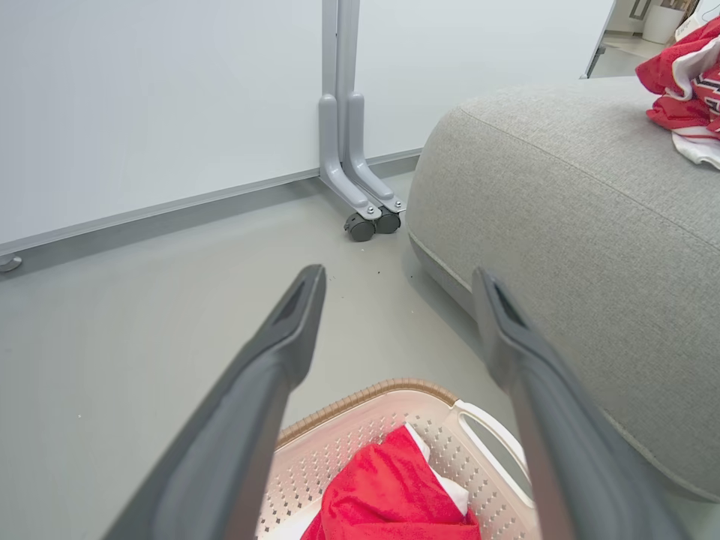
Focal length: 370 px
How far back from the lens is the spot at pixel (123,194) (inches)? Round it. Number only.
25
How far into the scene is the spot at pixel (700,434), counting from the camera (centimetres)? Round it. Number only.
31
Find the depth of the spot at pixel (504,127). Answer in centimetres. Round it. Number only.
44
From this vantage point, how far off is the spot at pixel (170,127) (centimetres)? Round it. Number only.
61
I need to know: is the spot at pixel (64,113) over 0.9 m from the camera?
No.
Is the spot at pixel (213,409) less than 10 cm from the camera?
Yes.
